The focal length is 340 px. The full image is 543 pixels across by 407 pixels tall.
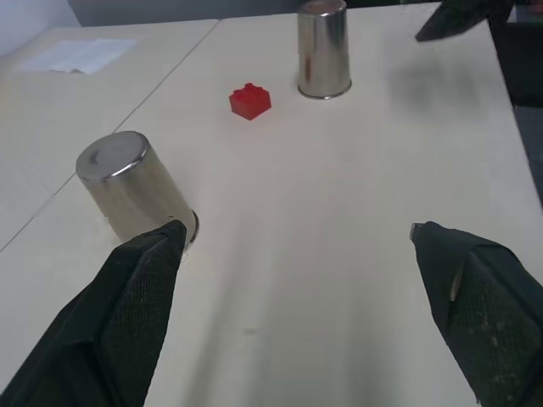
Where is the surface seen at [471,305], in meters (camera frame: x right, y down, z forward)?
(0.042, 0.021, 0.069)

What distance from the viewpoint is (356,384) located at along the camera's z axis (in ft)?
0.546

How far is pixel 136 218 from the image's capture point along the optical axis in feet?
0.753

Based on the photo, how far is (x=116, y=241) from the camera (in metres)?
0.255

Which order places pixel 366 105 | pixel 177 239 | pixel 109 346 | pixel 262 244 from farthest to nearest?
pixel 366 105 > pixel 262 244 > pixel 177 239 > pixel 109 346

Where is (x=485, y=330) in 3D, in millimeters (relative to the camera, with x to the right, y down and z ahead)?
(42, 25, 65)

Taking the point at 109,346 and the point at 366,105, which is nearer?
the point at 109,346

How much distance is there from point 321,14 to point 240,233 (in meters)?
0.223

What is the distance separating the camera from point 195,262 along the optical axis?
232mm

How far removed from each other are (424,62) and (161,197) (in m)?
0.319

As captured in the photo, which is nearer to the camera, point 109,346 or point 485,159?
point 109,346

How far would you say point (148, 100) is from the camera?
403 mm

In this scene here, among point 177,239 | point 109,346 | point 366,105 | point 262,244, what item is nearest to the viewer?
point 109,346

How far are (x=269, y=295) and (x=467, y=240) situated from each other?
0.149 m

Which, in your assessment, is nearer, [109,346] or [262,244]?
[109,346]

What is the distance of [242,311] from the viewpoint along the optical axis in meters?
0.203

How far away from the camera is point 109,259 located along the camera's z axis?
0.237 ft

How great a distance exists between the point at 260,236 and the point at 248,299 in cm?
4.8

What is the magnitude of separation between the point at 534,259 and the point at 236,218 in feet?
0.636

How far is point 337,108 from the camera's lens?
327 millimetres

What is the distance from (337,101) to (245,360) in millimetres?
256

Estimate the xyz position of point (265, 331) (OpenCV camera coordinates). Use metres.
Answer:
(-0.003, 0.073, 0.193)

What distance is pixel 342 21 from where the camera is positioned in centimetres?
32.1
